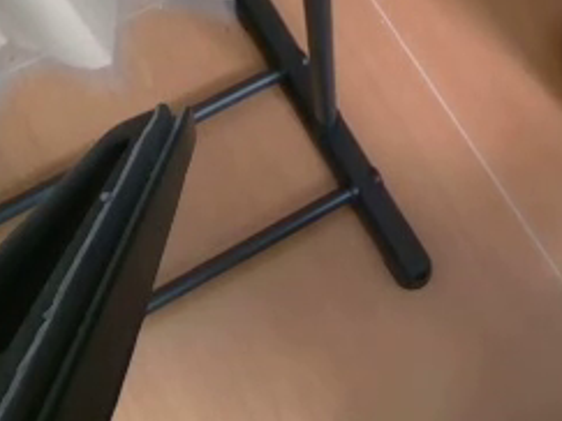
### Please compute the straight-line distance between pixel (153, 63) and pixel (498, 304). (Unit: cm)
about 48.1 centimetres

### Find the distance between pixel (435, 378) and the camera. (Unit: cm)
about 77.8 centimetres

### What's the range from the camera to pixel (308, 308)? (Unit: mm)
about 811 millimetres

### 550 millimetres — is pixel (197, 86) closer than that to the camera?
nope

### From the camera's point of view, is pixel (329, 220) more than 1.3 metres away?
nope

